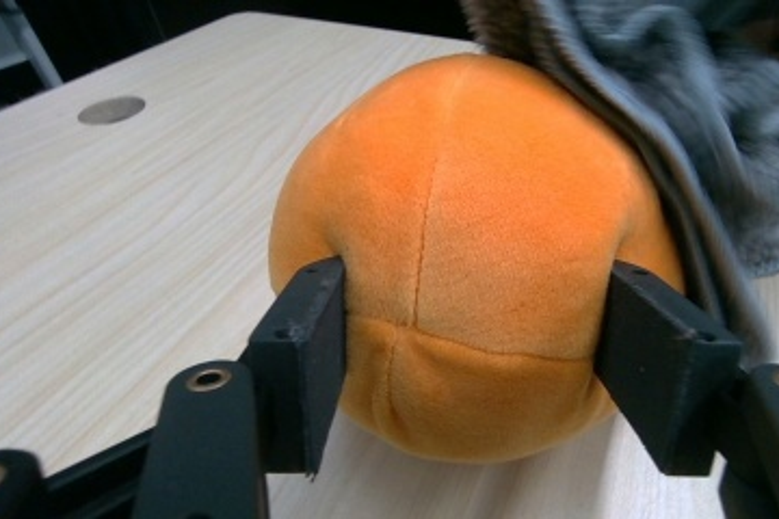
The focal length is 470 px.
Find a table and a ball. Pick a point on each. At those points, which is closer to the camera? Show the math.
Table: at (111, 228), depth ≈ 26.9 cm
Ball: at (455, 236), depth ≈ 8.8 cm
Compare the depths: 8.8 < 26.9
Closer to the camera: ball
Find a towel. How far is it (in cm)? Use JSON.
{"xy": [684, 120], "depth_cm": 12.6}
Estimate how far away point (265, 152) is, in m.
0.325
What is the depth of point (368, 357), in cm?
9.4
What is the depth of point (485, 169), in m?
0.090
